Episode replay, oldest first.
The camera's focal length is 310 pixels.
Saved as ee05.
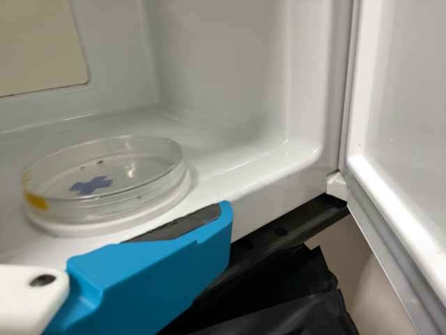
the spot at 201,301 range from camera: 20 cm.
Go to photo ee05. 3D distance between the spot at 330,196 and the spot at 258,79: 11 cm.
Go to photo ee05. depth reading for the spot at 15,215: 20 cm.
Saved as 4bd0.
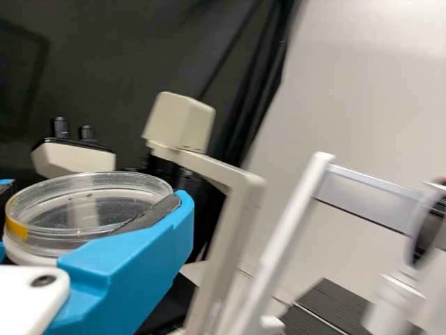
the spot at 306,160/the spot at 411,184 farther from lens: The spot at 306,160.
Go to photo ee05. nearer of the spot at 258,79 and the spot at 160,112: The spot at 258,79.
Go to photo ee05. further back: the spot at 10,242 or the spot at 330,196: The spot at 330,196.
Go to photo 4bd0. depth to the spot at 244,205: 27 cm.
